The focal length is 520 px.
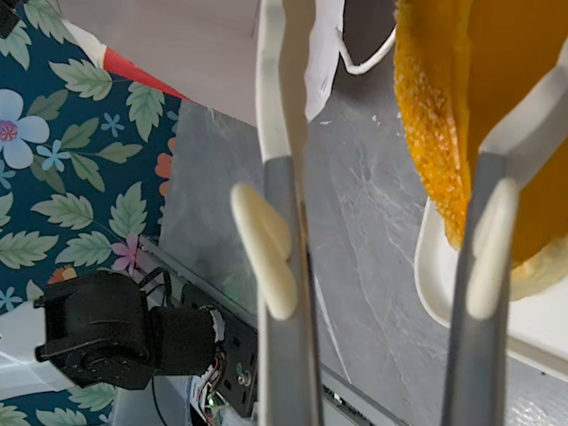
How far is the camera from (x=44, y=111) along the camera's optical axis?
76.5 cm

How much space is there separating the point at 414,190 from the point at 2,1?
0.772 feet

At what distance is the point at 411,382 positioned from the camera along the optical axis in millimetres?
310

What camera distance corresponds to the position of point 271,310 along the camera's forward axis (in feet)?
0.27

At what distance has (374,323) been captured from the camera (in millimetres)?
350

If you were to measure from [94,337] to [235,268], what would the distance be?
154 millimetres

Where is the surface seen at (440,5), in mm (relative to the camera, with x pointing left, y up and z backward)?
(-52, 62, -174)

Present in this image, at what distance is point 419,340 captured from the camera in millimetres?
311

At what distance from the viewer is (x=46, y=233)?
0.79 metres

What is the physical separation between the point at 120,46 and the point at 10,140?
1.557 feet

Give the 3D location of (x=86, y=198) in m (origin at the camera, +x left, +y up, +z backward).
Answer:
(0.269, 0.013, -0.807)

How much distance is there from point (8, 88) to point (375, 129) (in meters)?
0.54

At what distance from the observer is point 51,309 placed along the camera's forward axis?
477 mm

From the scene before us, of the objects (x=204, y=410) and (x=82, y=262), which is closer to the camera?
(x=204, y=410)

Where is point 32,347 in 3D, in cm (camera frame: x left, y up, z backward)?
(19.8, -10.5, -45.1)

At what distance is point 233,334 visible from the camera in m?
0.51

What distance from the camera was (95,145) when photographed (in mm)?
802

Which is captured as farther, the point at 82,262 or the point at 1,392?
the point at 82,262

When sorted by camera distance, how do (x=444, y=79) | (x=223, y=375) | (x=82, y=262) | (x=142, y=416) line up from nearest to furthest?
(x=444, y=79) → (x=223, y=375) → (x=142, y=416) → (x=82, y=262)

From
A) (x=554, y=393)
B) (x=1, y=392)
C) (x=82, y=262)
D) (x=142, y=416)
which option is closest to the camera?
(x=554, y=393)

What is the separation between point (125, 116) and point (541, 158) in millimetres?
766

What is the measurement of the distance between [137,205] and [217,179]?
267 mm
